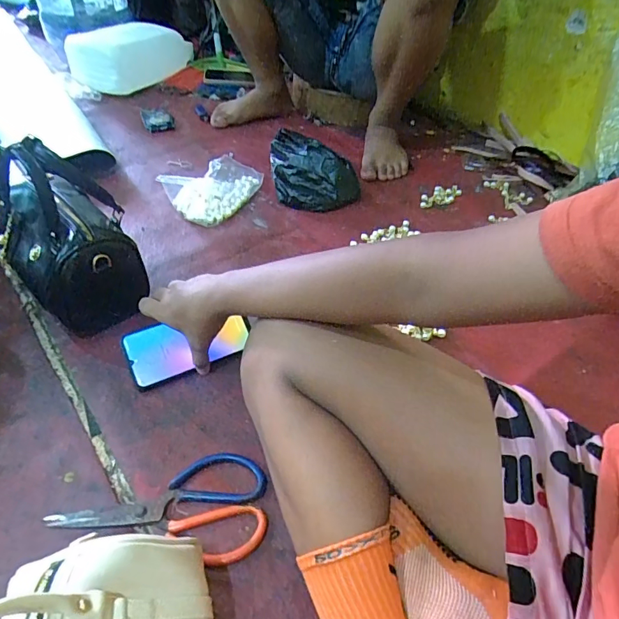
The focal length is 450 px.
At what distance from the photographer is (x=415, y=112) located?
4.118ft

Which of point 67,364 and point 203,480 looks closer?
point 203,480

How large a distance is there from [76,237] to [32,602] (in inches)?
16.81

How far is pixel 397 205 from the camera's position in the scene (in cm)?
92.6

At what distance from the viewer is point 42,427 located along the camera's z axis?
0.543 metres

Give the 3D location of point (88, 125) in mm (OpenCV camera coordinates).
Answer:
(-522, -434, 1064)

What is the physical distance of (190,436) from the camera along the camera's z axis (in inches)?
21.34

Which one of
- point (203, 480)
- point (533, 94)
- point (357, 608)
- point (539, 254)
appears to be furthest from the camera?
point (533, 94)

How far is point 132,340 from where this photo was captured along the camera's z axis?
588 mm

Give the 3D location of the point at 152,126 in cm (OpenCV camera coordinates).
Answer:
(-38.8, -45.2, 111.4)

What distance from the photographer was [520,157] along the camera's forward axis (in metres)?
1.093

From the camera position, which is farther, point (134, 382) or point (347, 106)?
point (347, 106)

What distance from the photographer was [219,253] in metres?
0.778

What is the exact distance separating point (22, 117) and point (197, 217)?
649 mm

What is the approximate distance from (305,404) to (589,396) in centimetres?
46.1

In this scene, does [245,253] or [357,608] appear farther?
[245,253]

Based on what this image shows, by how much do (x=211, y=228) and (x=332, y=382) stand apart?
19.99 inches

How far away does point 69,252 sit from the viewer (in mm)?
584

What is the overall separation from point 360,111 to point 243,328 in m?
0.834

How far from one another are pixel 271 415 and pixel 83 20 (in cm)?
148.7

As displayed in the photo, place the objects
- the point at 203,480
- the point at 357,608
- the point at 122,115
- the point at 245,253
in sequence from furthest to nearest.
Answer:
the point at 122,115 > the point at 245,253 > the point at 203,480 > the point at 357,608

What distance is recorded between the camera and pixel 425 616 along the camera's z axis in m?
0.351

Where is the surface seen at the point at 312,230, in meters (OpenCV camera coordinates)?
(0.005, -0.147, 0.842)
